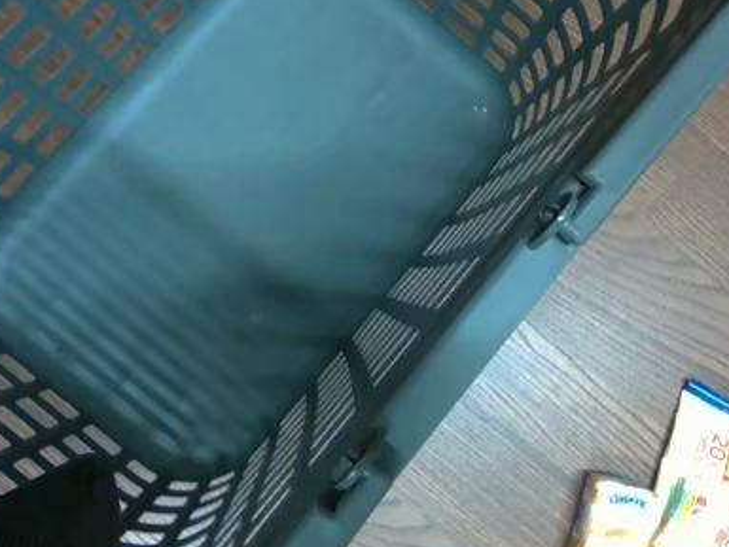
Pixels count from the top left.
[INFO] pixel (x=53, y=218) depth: 45.5 centimeters
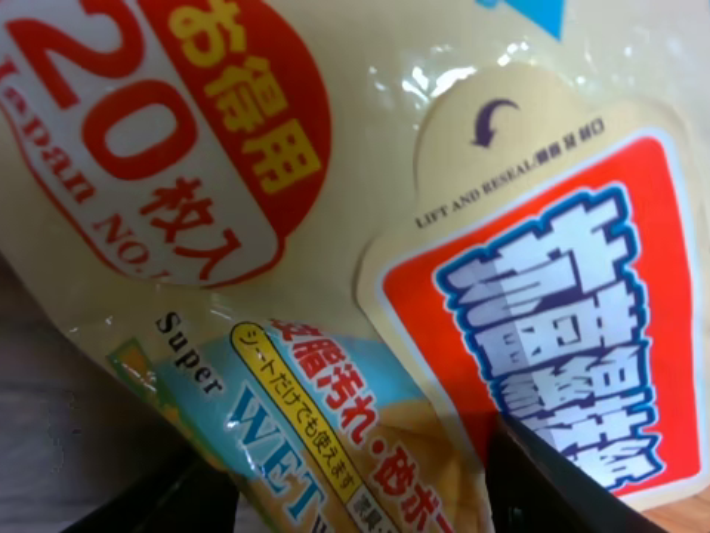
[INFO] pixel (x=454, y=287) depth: 7.1 centimeters
